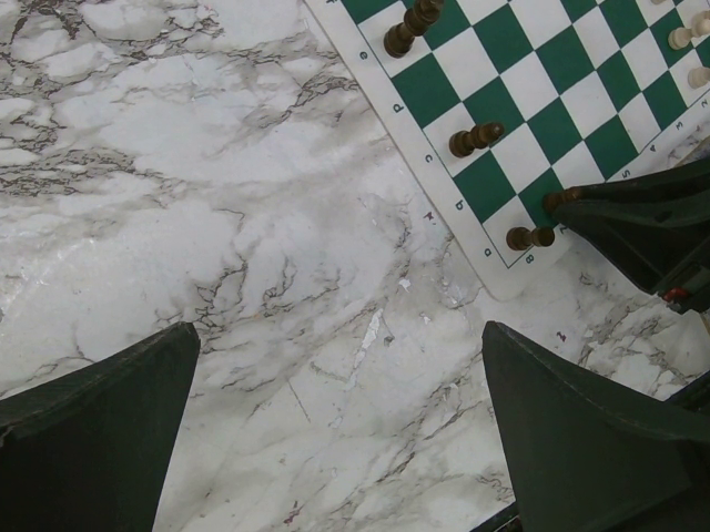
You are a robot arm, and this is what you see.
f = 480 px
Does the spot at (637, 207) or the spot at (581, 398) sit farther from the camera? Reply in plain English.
The spot at (637, 207).
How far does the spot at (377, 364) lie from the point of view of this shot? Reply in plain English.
30.0 cm or so.
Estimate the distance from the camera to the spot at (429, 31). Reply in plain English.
31.1 cm from the camera.
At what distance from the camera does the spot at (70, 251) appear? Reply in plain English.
The camera is 24.5 cm from the spot at (70, 251).
